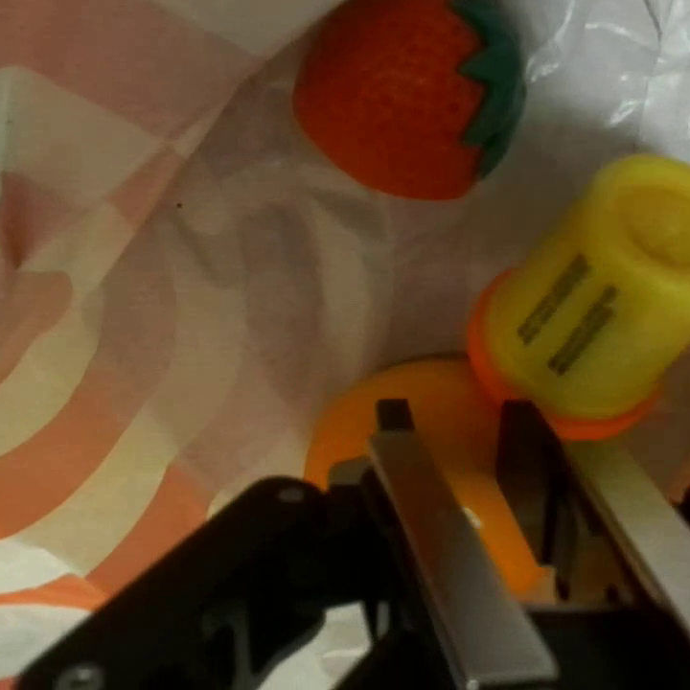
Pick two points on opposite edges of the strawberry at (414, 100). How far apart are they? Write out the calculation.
Real size ~ 5.1 cm
Endpoints: (292, 100), (524, 100)
Size in the image = 524 - 292 = 232 px
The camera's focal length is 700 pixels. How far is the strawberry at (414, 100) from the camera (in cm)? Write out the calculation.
Depth = focal length * real size / size in the image = 700 * 5.1 / 232 = 15.4 cm
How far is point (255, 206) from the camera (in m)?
0.192
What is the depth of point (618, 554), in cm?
10.0
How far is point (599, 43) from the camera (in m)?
0.167
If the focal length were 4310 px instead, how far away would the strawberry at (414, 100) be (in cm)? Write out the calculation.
Depth = focal length * real size / size in the image = 4310 * 5.1 / 232 = 94.7 cm
